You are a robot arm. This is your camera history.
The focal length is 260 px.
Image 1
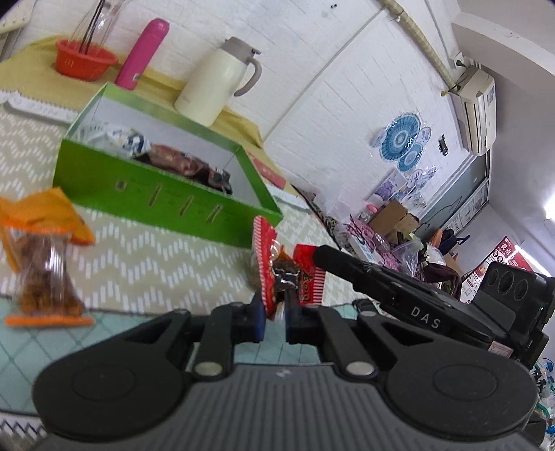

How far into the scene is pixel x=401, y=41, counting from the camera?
80.3 centimetres

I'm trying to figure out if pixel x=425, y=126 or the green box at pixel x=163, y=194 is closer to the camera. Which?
the green box at pixel x=163, y=194

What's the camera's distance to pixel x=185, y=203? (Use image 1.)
25.8 centimetres

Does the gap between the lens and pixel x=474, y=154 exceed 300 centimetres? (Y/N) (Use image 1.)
N

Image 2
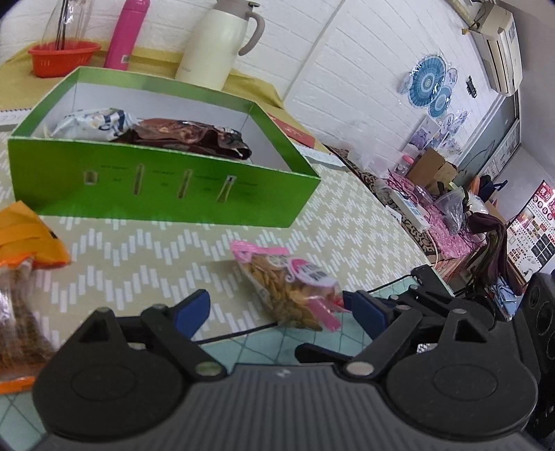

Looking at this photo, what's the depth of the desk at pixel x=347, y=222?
37.3 centimetres

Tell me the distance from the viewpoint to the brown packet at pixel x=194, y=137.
23.5 centimetres

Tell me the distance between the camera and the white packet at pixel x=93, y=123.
17.2 centimetres

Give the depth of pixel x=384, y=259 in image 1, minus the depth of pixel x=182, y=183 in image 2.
106.8 centimetres

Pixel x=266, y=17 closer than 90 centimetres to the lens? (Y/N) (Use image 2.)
Y

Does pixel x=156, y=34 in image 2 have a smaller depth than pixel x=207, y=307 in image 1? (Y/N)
N

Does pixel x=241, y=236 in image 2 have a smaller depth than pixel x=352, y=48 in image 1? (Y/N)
Y

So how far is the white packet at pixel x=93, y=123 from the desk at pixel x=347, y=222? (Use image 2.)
34.4 centimetres

